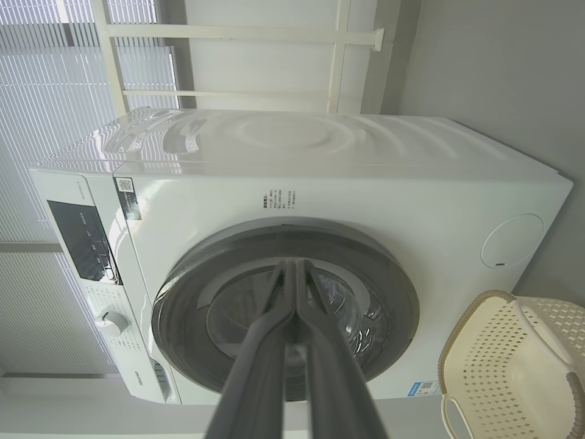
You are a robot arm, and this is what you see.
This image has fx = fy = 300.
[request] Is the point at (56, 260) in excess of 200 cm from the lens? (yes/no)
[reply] No
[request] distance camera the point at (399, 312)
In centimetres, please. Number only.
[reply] 47.4
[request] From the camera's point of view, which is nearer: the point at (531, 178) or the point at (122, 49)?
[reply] point at (531, 178)
